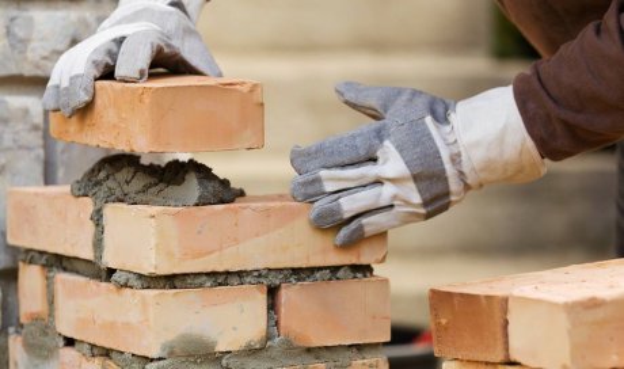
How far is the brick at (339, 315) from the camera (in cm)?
540.5
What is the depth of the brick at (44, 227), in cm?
581.2
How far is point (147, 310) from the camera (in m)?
5.206
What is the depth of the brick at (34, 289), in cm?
600.7
